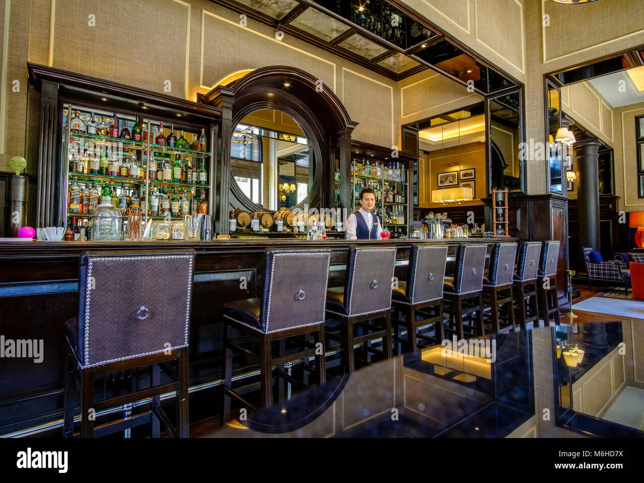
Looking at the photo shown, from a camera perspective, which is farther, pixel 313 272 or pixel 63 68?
pixel 63 68

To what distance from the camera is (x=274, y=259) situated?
1697 mm

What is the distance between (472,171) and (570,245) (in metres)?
3.16

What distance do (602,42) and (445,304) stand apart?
417 cm

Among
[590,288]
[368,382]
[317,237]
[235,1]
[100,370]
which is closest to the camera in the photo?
[368,382]

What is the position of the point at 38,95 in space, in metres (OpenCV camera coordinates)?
(-2.65, -1.37, 3.30)

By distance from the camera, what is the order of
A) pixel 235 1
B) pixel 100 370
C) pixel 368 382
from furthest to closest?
pixel 235 1 > pixel 100 370 > pixel 368 382

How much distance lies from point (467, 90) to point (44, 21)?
5792 millimetres

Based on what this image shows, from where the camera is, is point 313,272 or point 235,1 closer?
point 313,272

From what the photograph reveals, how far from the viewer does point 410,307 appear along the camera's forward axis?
2449 millimetres

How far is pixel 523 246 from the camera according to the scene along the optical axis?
3.62 metres

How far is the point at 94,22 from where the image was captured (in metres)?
3.59

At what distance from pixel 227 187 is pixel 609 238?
971cm

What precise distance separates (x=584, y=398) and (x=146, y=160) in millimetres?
3986

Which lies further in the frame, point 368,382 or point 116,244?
point 116,244

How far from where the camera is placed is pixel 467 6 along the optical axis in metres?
4.19

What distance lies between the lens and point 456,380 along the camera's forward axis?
0.71 meters

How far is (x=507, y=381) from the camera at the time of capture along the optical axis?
71cm

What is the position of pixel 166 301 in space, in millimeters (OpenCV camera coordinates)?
(-645, 248, 1467)

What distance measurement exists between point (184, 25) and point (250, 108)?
115 cm

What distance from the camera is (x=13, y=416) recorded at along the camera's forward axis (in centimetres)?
167

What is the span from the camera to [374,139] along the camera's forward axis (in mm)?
6296

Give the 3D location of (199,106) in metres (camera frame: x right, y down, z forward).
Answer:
(-1.29, -1.41, 3.72)
